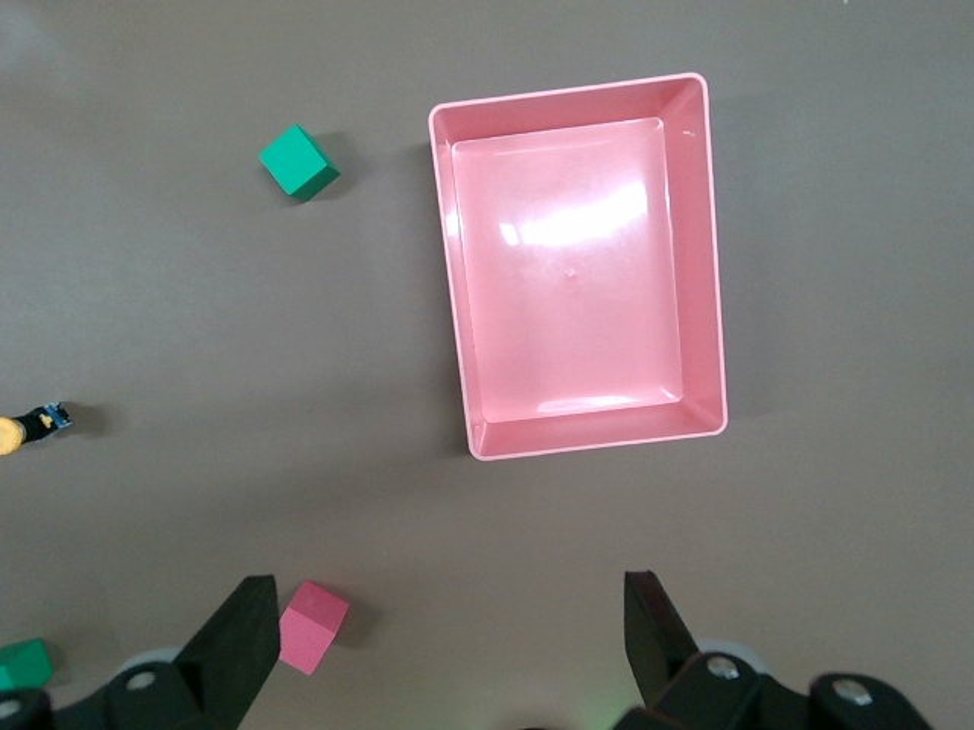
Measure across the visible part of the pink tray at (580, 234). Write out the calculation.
Actual span ≈ 32.5 cm
Endpoints: (566, 90), (608, 445)
Apparent span = √((608 − 566)² + (445 − 90)²) = 357 px
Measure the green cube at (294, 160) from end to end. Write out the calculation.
Actual span ≈ 6.2 cm
Endpoints: (277, 140), (320, 191)
Apparent span = √((320 − 277)² + (191 − 140)²) = 67 px
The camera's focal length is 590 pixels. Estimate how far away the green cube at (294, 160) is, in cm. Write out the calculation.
Distance from the camera = focal length × actual span ÷ apparent span = 590 × 6.2 ÷ 67 = 54.6 cm
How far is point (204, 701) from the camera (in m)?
0.112
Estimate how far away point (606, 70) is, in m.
0.588
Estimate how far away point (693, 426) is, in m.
0.569
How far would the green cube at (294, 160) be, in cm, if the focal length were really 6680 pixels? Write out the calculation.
Distance from the camera = focal length × actual span ÷ apparent span = 6680 × 6.2 ÷ 67 = 618.1 cm
